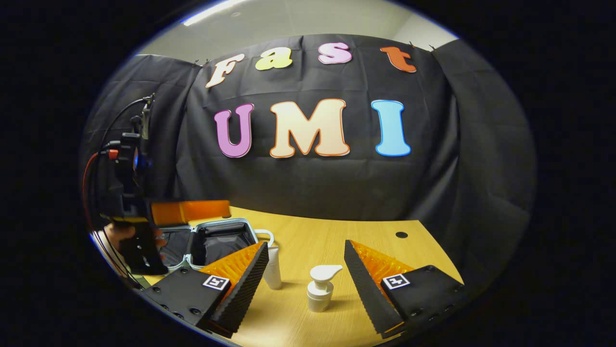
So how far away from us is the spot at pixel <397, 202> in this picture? 66.5 cm
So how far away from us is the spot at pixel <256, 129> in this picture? 74.6 cm
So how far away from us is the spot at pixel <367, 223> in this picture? 67.2 cm
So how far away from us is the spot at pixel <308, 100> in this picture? 69.0 cm
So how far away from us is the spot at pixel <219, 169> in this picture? 84.0 cm
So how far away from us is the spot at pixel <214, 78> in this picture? 75.6 cm
